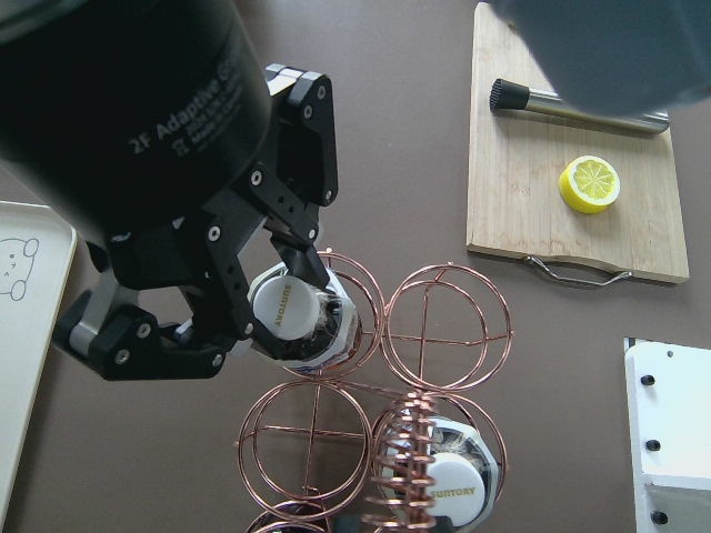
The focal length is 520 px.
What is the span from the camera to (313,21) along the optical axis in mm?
606

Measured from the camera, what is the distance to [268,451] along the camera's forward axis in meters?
0.441

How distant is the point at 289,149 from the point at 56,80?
4.96 inches

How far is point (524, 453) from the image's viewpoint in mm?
469

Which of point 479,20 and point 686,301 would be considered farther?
point 479,20

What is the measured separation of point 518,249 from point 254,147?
0.408 meters

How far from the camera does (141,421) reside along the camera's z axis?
0.436m

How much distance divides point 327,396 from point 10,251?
1.039 ft

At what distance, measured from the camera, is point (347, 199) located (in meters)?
0.533

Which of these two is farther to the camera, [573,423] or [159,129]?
[573,423]

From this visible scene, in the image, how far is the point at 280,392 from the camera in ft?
1.498

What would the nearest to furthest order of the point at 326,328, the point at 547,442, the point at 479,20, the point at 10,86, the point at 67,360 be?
1. the point at 10,86
2. the point at 326,328
3. the point at 67,360
4. the point at 547,442
5. the point at 479,20

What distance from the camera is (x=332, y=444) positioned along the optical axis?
44.9 centimetres

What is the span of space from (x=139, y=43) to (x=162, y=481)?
393 mm

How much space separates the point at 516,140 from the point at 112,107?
1.689 ft

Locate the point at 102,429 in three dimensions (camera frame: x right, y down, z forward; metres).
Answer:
(-0.211, 0.133, 0.430)

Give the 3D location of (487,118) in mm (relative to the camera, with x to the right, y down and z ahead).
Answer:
(146, -169, 577)

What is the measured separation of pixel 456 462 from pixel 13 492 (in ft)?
1.140

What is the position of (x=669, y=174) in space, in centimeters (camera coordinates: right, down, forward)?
(35.5, -10.7, 58.5)

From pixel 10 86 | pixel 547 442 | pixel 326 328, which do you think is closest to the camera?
pixel 10 86

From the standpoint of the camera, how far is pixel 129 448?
42.8cm

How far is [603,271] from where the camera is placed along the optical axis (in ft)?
1.779
